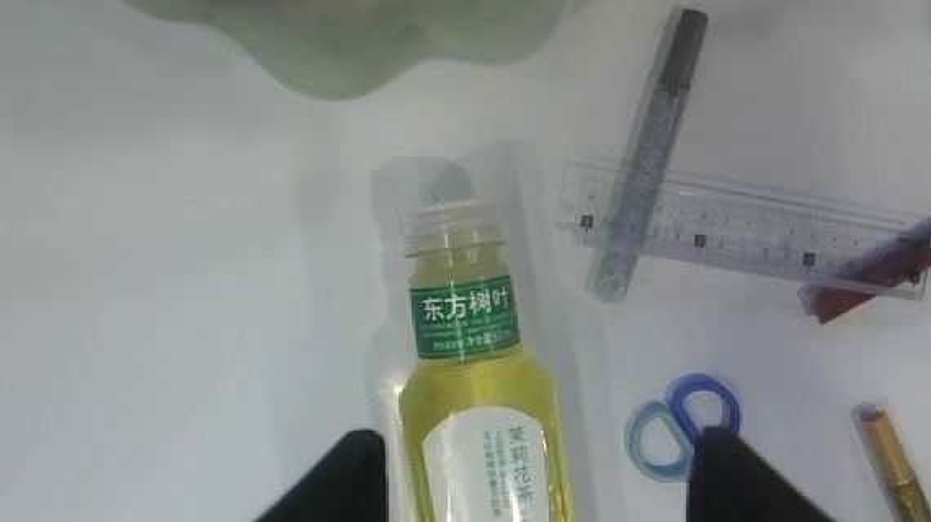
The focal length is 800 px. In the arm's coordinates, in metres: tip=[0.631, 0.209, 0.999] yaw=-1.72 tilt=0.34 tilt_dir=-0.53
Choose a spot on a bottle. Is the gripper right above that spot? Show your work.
Bottle: at (477, 402)
Spot straight below the gripper: (467, 335)
Error right in the image ≈ 0.003 m
Error up in the image ≈ -0.023 m
Image right, in the arm's axes = (cos(yaw), sin(yaw)) = (cos(-1.72), sin(-1.72)) = (-0.149, -0.989)
Image up, in the arm's axes = (-sin(yaw), cos(yaw)) = (0.989, -0.149)
Move = error right × image right + error up × image up = 0.003 × (-0.149, -0.989) + (-0.023) × (0.989, -0.149) = (-0.023, 0.000) m
New position = tip + move = (0.631, 0.209) + (-0.023, 0.000) = (0.608, 0.209) m
Length of the move = √((-0.023)² + 0.000²) = 0.023 m
Lined up (within 0.02 m)? 0.023 ≥ 0.02, so no
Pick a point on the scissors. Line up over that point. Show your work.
Scissors: at (673, 413)
Spot straight below the gripper: (467, 335)
Error right in the image ≈ 0.094 m
Error up in the image ≈ -0.041 m
Image right, in the arm's axes = (cos(yaw), sin(yaw)) = (cos(-1.72), sin(-1.72)) = (-0.149, -0.989)
Image up, in the arm's axes = (-sin(yaw), cos(yaw)) = (0.989, -0.149)
Move = error right × image right + error up × image up = 0.094 × (-0.149, -0.989) + (-0.041) × (0.989, -0.149) = (-0.055, -0.087) m
New position = tip + move = (0.631, 0.209) + (-0.055, -0.087) = (0.576, 0.122) m
Length of the move = √((-0.055)² + (-0.087)²) = 0.103 m
Lined up already (within 0.02 m)? 0.103 ≥ 0.02, so no
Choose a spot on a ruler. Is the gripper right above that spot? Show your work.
Ruler: at (760, 230)
Spot straight below the gripper: (467, 335)
Error right in the image ≈ 0.133 m
Error up in the image ≈ 0.040 m
Image right, in the arm's axes = (cos(yaw), sin(yaw)) = (cos(-1.72), sin(-1.72)) = (-0.149, -0.989)
Image up, in the arm's axes = (-sin(yaw), cos(yaw)) = (0.989, -0.149)
Move = error right × image right + error up × image up = 0.133 × (-0.149, -0.989) + 0.040 × (0.989, -0.149) = (0.020, -0.137) m
New position = tip + move = (0.631, 0.209) + (0.020, -0.137) = (0.651, 0.072) m
Length of the move = √(0.020² + (-0.137)²) = 0.138 m
Lined up (within 0.02 m)? 0.138 ≥ 0.02, so no
